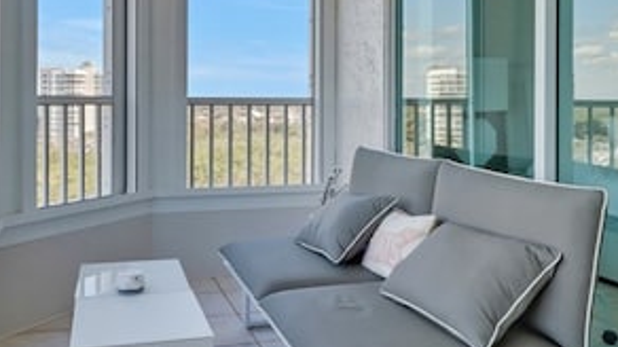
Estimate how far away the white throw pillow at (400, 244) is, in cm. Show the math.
Edge pixels: (431, 214), (373, 274)
Physical size ≈ 35.7 cm
Apparent size = √((431 − 373)² + (274 − 214)²) = 83 px
Focal length ≈ 600 px
Distance = focal length × physical size / apparent size = 600 × 35.7 / 83 = 258.1 cm
